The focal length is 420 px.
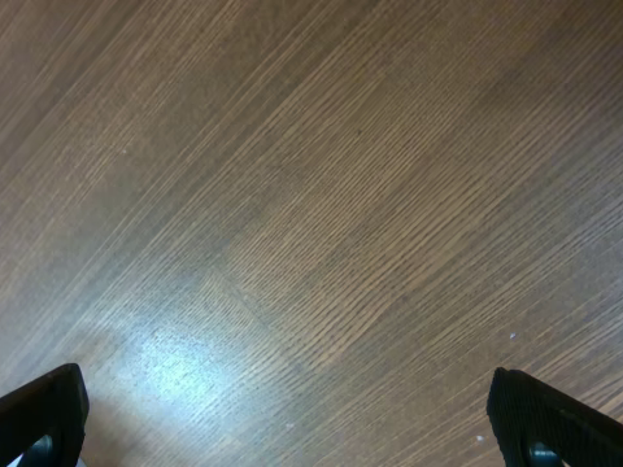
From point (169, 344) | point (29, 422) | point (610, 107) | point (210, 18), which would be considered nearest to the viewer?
point (29, 422)

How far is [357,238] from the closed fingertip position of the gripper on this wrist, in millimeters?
178

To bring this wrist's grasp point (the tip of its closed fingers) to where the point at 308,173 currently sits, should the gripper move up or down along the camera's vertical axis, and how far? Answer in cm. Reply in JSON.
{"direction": "up", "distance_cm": 7.3}

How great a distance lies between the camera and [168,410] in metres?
0.306

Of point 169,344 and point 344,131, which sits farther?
point 169,344

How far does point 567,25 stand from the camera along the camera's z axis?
0.234 meters

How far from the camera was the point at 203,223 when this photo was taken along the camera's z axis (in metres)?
0.290

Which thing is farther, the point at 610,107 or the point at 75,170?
the point at 75,170

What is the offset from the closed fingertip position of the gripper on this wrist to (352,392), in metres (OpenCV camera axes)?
(0.030, 0.069, 0.180)

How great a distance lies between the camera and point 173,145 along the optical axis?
0.290m

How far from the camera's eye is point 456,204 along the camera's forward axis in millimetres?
253

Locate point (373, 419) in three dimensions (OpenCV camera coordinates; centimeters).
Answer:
(4.0, 12.1, 27.4)

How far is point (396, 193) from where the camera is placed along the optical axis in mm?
260

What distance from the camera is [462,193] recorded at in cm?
25.2

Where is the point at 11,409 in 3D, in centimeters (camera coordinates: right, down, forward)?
(-5.0, 2.9, 6.8)

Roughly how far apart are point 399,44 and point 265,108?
0.091 meters

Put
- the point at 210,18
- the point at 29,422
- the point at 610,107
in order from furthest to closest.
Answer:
the point at 210,18, the point at 610,107, the point at 29,422

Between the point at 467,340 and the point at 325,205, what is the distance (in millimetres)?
120

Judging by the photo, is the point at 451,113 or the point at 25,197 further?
the point at 25,197

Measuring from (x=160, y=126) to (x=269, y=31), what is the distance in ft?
0.323

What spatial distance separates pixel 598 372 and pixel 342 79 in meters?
0.228

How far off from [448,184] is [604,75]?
0.099 meters

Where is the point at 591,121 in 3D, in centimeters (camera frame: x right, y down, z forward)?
(15.4, -6.2, 23.5)

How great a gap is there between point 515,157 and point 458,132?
0.035 metres

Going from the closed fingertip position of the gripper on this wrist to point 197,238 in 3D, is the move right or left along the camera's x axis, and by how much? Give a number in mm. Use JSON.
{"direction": "left", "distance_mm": 76}

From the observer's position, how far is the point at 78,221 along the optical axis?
1.021ft

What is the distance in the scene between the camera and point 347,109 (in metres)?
0.263
